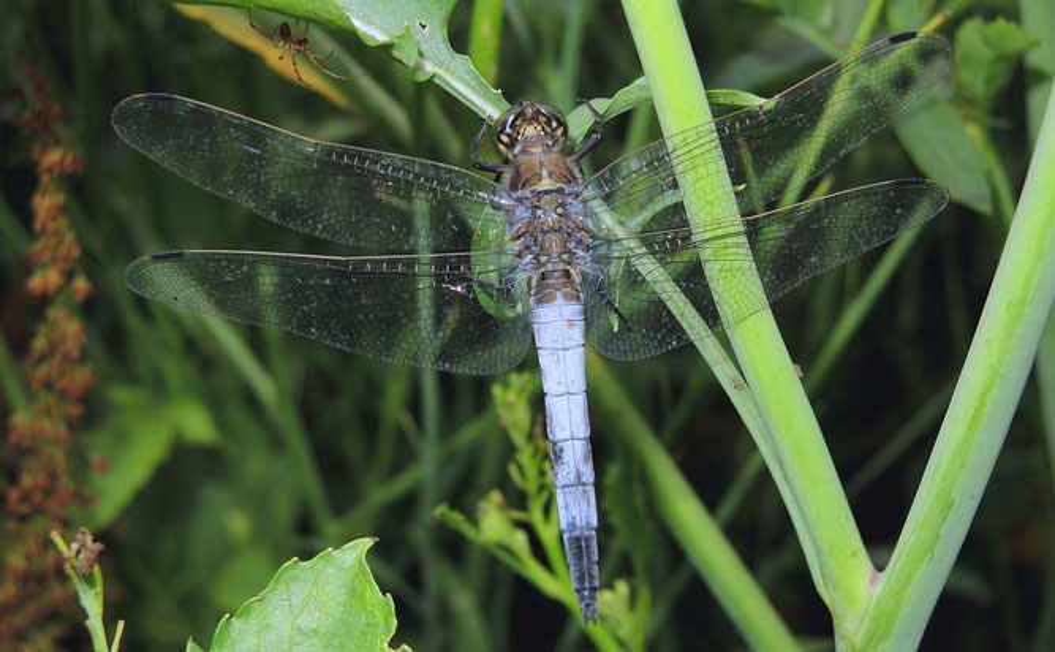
Input: What's the range from the camera to the spider on leaf at x=296, y=46?
Options: 14.4cm | 30.4cm
Output: 14.4cm
Input: Report the longest visible dimension of the spider on leaf at x=296, y=46.
Output: 1.0cm.
Input: Before I go further, how long is the dragonfly at x=536, y=235?
Options: 4.7cm | 7.4cm | 18.1cm | 11.6cm
Output: 7.4cm
Input: how far away is the dragonfly at x=536, y=235 from the camera in this shot
Options: 4.4cm | 15.3cm | 6.7cm | 10.1cm
Output: 15.3cm
